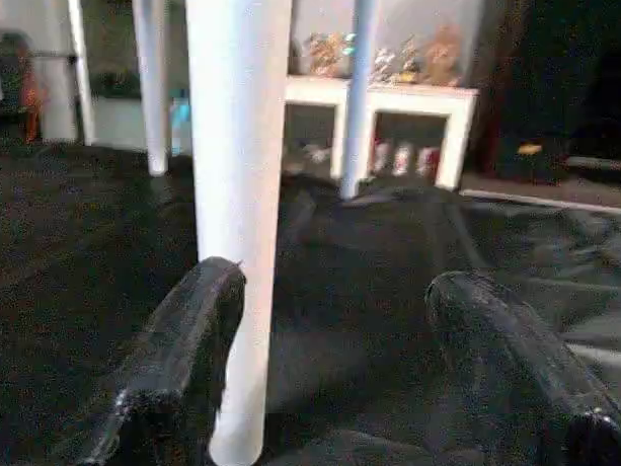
From the point at (169, 338), how far is the point at (88, 440) in cm? A rough figure will do. Leave out the unit.
=> 2
Give the depth of the point at (612, 417) relative to the camera. (Unit: cm) A rough figure will do. Leave out the unit.
=> 6
how far away is the point at (552, 454) from the camera in this shot
(Unit: cm) A rough figure will do. Leave out the unit.
=> 6
What's the depth of the point at (142, 411) in this frame in cm? A rough figure will do. Leave out the unit.
=> 5
What's the camera's distance to the point at (68, 436) in cm? A rough figure will do. Leave out the unit.
=> 5
Estimate the distance between the camera and the point at (169, 338). (Unit: cm) A rough figure will do. Leave out the unit.
=> 7
camera to the point at (88, 440) distance pls
(Unit: cm) A rough figure will do. Leave out the unit.
=> 5
